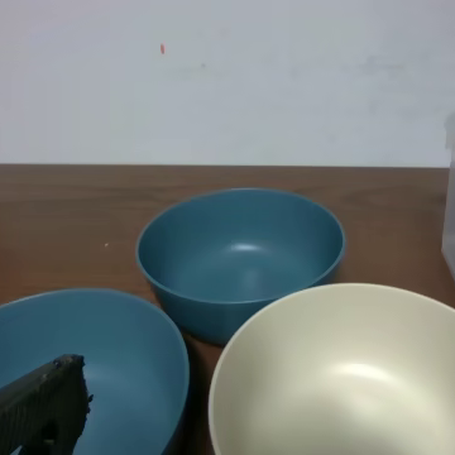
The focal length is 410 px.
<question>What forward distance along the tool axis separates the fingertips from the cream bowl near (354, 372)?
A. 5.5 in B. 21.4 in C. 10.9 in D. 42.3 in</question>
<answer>A.</answer>
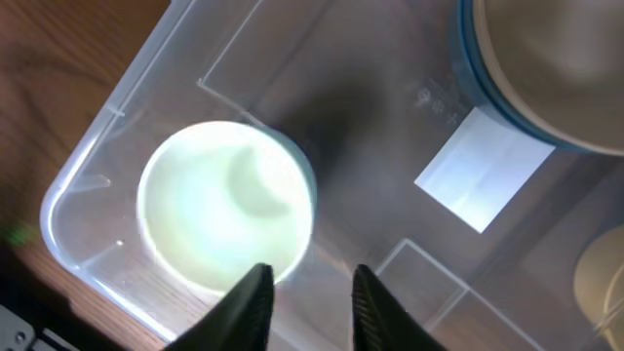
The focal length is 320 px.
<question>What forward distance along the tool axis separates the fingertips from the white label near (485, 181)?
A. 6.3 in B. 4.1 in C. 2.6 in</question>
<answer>A.</answer>
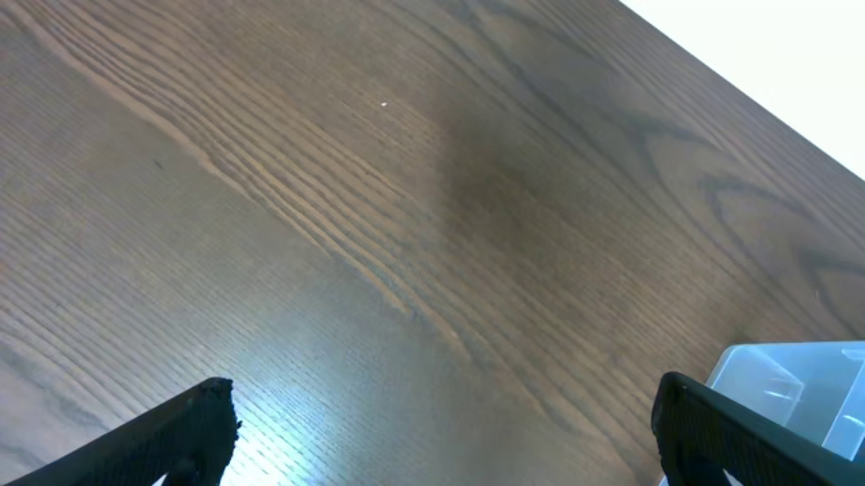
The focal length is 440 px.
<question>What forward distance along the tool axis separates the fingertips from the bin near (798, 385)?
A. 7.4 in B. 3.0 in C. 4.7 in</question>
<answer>A.</answer>
